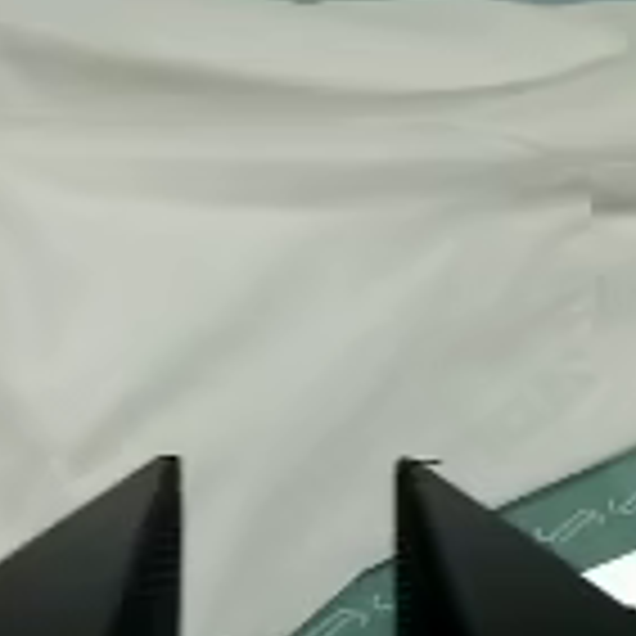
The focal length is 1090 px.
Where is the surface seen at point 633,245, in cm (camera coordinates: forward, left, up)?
(38.9, -11.3, 2.6)

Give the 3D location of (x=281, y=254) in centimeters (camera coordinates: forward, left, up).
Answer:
(31.3, 1.0, 1.8)

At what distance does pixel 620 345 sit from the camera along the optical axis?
0.391m

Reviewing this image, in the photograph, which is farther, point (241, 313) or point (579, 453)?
point (579, 453)

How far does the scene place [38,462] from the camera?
11.10 inches

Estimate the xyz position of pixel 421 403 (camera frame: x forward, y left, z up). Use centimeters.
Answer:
(34.7, -3.3, -2.7)

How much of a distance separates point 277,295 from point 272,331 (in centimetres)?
1.1

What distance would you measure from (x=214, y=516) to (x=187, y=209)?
88mm

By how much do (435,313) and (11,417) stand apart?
0.451ft

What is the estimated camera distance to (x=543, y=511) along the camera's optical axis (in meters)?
0.380

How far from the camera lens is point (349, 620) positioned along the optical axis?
341mm

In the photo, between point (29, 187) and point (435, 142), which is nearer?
point (29, 187)

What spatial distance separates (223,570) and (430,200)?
0.129 m

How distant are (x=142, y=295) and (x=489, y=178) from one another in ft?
0.409

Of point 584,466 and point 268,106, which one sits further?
point 584,466

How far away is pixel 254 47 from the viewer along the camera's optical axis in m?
0.301

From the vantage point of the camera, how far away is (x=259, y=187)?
1.007 ft

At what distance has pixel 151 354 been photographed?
29.5 cm

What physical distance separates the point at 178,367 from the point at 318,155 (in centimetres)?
7.4

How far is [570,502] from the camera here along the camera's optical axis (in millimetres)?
387

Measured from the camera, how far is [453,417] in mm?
354
